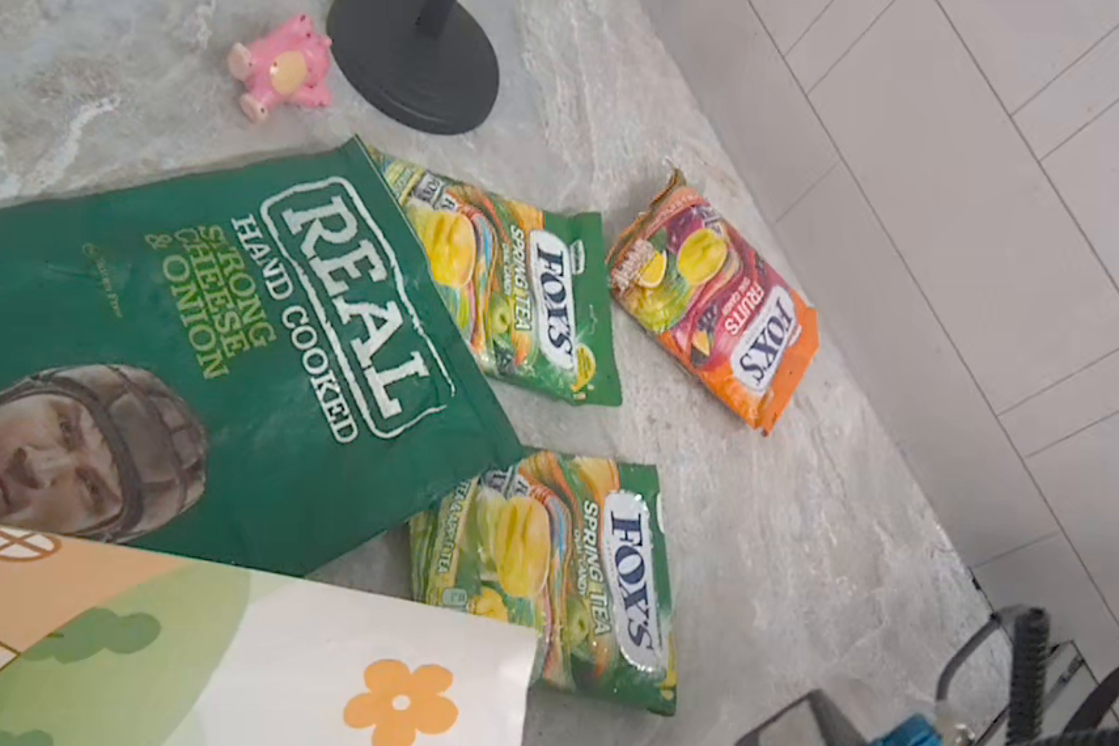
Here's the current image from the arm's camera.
The dark green REAL bag at pixel column 173, row 364 is the target. Which way does the orange packet have to move in the image to reach it, right or left?
Answer: Left.
With the orange packet as reference, answer right or left: where is the small pink toy in the image?
Answer: Left.
To put the small pink toy at the dark green REAL bag at pixel column 173, row 364, which way in the frame must it move? Answer with up or down.
Answer: Down.
